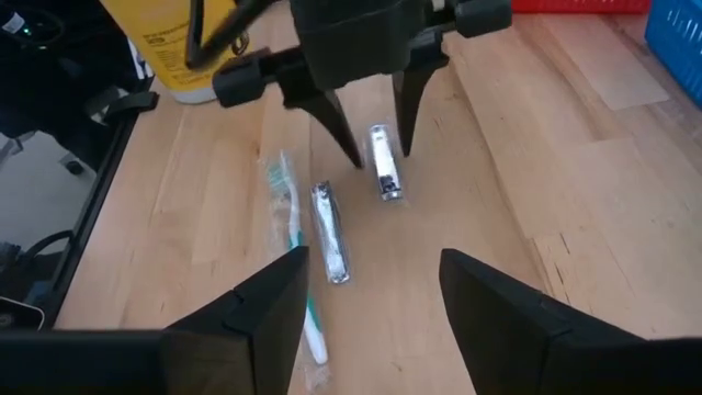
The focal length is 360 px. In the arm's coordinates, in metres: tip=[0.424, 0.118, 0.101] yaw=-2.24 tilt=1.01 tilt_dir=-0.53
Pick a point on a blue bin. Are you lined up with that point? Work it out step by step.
Blue bin: at (674, 29)
Where the gripper would land, going straight down: (411, 349)
Gap right in the image ≈ 0.208 m
Gap up in the image ≈ 0.196 m
Image right, in the arm's axes = (cos(yaw), sin(yaw)) = (cos(-2.24), sin(-2.24)) = (-0.620, -0.784)
Image up, in the arm's axes = (-sin(yaw), cos(yaw)) = (0.784, -0.620)
Move = gap right × image right + gap up × image up = 0.208 × (-0.620, -0.784) + 0.196 × (0.784, -0.620) = (0.025, -0.285) m
Goal = tip + move = (0.424, 0.118) + (0.025, -0.285) = (0.449, -0.167) m
Length of the move = √(0.025² + (-0.285)²) = 0.286 m
Lined up (within 0.02 m)? 0.286 ≥ 0.02, so no
